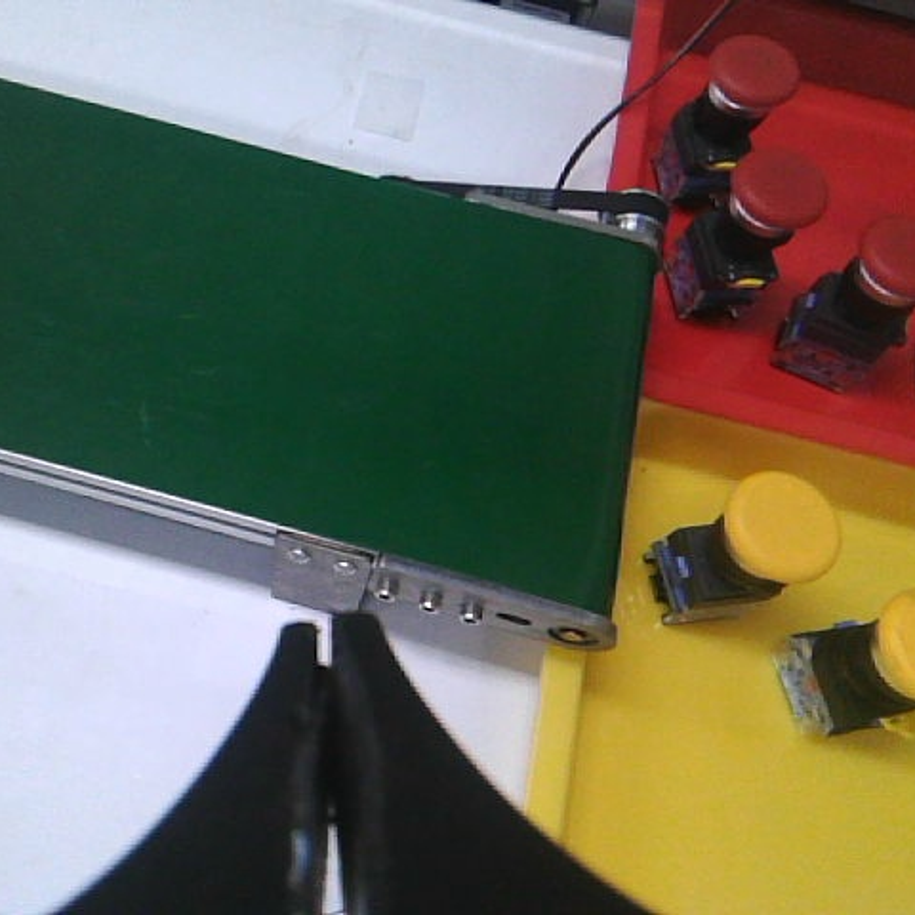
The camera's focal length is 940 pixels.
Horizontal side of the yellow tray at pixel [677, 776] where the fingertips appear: left
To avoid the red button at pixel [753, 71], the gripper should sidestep left.
